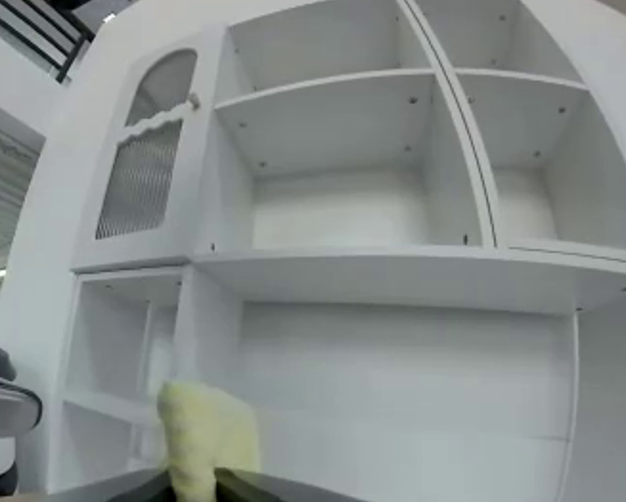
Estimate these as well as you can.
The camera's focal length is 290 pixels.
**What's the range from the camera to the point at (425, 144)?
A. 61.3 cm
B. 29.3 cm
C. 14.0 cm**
A

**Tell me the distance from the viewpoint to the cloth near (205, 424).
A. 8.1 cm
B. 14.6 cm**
A

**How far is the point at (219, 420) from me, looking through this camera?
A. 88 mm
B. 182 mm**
A

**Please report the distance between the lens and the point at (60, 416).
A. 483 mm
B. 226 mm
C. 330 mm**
C

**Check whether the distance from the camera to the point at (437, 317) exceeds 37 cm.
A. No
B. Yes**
B

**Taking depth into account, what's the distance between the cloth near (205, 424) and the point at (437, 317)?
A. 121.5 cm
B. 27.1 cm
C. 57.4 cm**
C

